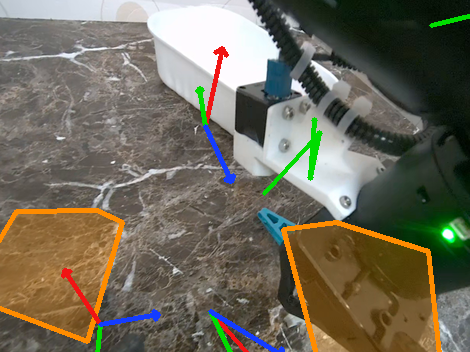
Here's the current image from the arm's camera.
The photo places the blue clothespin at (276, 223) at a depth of 26.0 centimeters.
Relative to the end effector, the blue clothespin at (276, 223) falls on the right.
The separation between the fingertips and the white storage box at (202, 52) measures 43.0 centimeters.
